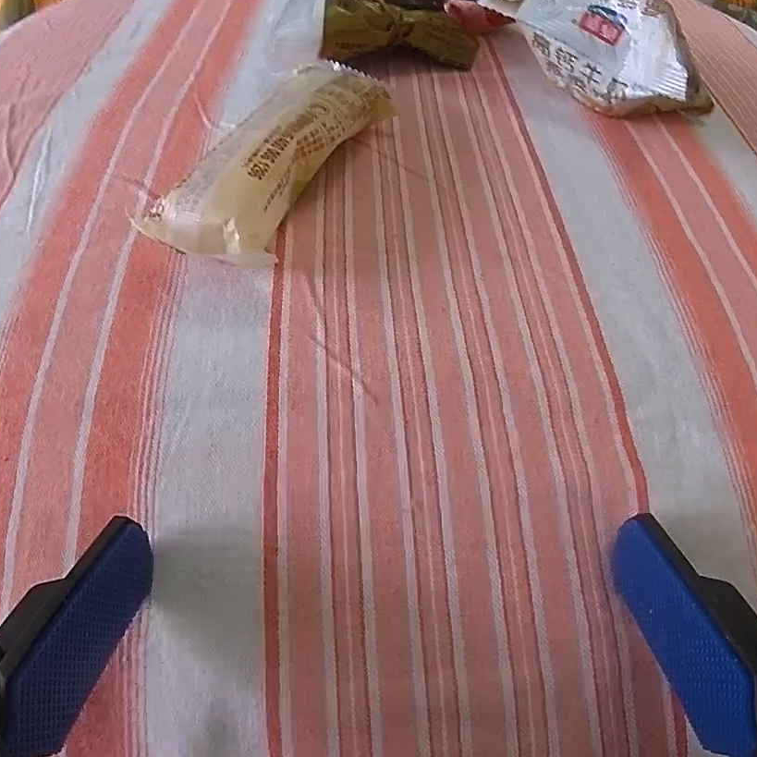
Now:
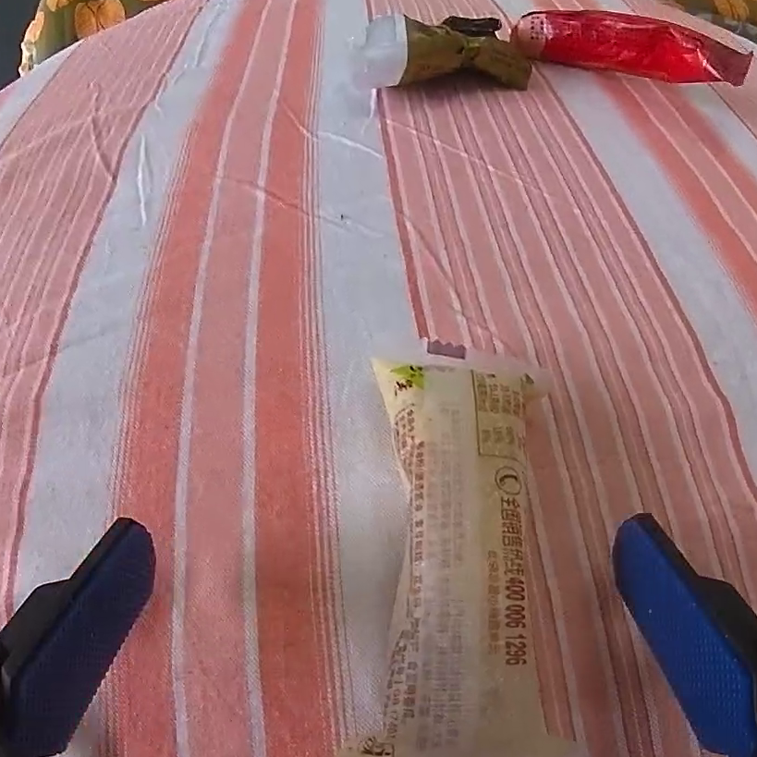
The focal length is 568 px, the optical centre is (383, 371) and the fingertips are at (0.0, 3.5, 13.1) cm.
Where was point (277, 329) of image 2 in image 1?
[124, 356]
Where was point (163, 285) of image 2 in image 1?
[29, 299]
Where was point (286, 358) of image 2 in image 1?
[126, 390]
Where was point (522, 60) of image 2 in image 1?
[463, 36]
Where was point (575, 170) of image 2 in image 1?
[504, 166]
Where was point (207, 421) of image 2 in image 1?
[43, 456]
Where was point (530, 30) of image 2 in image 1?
[466, 0]
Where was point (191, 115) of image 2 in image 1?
[102, 103]
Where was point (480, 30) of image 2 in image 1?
[421, 3]
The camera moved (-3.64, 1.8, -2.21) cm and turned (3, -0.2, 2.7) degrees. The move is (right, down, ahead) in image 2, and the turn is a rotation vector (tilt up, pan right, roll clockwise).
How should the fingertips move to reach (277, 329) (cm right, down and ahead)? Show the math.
In image 1: (124, 356)
Lens distortion: too large to triangulate
Depth ≈ 15.7 cm
Right of the camera = (x − centre x) × depth / focal length = (277 − 383) × 15.7 / 568 = -2.9 cm
Down from the camera = (y − centre y) × depth / focal length = (329 − 371) × 15.7 / 568 = -1.2 cm
Offset = (right, down, depth) − fingertips = (-2.9, -1.2, 15.7) − (0.0, 3.5, 13.1) = (-2.9, -4.7, 2.6) cm
Would closing now pinch that exact spot? no
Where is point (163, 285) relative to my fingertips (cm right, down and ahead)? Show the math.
In image 1: (29, 299)
Lens distortion: too large to triangulate
Depth ≈ 16.8 cm
Right of the camera ≈ -6.9 cm
Down from the camera ≈ -2.7 cm
Offset = (right, down, depth) − fingertips = (-6.9, -2.7, 16.8) − (0.0, 3.5, 13.1) = (-6.9, -6.2, 3.7) cm
Would closing now pinch that exact spot? no
